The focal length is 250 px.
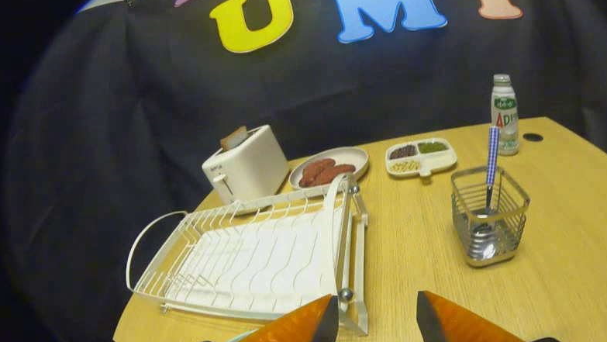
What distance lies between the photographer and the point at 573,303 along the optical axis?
4.01 inches

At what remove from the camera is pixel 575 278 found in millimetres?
122

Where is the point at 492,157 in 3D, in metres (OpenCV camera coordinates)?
(0.213, -0.025, 0.233)

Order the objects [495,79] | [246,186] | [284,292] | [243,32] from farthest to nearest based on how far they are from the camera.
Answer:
1. [243,32]
2. [246,186]
3. [495,79]
4. [284,292]

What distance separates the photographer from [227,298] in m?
0.338

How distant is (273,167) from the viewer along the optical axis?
0.628m

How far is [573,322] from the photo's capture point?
8.5 centimetres

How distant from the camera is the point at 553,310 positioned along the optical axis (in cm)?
11.3

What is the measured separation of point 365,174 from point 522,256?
0.397m

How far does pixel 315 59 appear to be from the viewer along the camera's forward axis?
738 millimetres

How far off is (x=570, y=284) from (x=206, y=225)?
2.357 ft

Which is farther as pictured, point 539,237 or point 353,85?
point 353,85

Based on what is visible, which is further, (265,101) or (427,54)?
(265,101)

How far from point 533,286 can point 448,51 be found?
0.761 meters

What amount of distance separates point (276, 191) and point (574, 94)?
103.7 cm

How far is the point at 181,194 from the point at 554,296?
1.190 meters

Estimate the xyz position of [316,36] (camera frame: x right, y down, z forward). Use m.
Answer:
(0.006, -0.488, 0.707)

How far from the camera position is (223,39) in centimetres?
75.7

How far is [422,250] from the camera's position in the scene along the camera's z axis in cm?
28.5

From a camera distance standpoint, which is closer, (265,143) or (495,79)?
(495,79)

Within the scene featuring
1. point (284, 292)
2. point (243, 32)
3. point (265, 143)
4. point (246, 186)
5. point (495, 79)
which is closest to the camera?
point (284, 292)

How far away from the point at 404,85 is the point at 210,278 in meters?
0.765

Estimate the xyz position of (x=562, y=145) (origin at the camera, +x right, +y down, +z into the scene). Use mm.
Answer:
(552, -92, 340)
